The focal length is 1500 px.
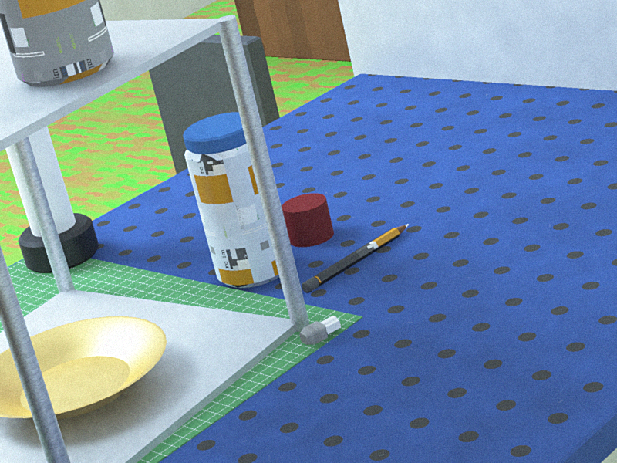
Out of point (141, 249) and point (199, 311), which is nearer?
point (199, 311)

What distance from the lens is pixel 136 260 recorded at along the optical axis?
1.498 m

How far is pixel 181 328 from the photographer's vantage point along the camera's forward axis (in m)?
1.311

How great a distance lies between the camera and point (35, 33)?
1.079 meters

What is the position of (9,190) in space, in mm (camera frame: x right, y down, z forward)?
(-826, -112, 4143)

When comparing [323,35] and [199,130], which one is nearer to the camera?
[199,130]

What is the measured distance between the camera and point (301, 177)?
1613 millimetres

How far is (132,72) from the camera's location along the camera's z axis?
3.594 ft

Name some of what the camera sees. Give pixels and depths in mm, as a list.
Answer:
- pencil (352, 258): 1369 mm
- cylinder (308, 220): 1425 mm

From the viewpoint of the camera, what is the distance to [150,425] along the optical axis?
116.2 cm

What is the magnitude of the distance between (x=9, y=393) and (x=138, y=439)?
158 millimetres

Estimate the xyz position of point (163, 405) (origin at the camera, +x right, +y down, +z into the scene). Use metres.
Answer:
(-0.115, 0.138, 1.188)

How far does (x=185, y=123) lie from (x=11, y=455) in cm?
182.2

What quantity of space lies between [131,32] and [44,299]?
14.18 inches

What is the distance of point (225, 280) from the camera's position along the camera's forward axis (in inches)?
54.28

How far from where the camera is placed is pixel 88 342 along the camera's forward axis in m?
1.300

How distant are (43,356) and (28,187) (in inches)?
7.37

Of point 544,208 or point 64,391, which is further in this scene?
point 544,208
